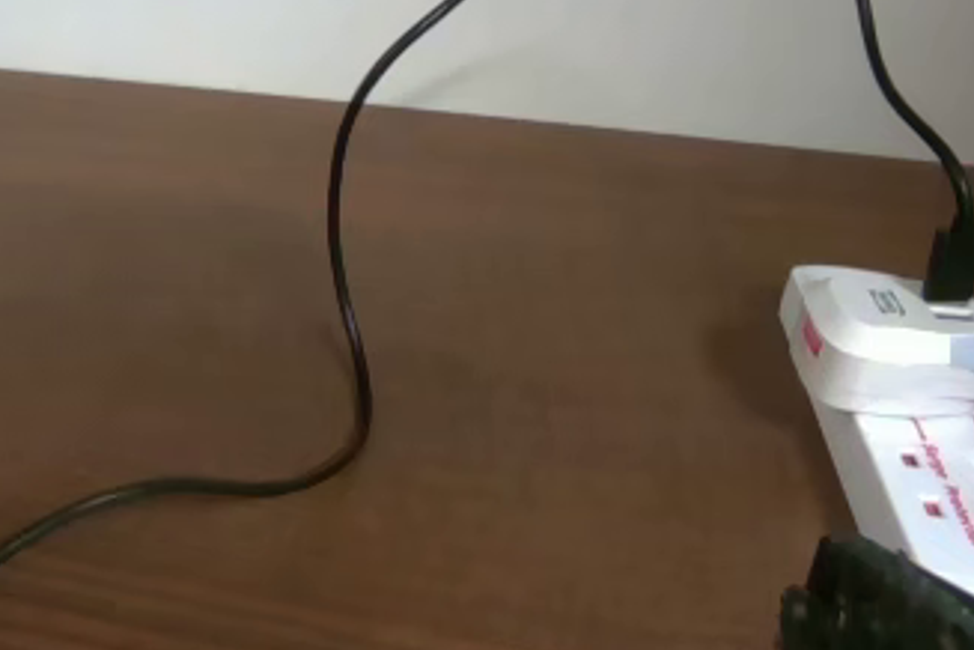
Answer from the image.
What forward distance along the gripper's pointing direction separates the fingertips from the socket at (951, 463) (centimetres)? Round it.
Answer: 19 cm
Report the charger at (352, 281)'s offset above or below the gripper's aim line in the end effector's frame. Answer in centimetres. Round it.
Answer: 14 cm down
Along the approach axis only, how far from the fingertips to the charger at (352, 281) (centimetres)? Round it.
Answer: 33 cm
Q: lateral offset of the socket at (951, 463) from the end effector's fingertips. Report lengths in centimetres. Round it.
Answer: 20 cm to the right
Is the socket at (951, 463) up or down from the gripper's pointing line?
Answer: down
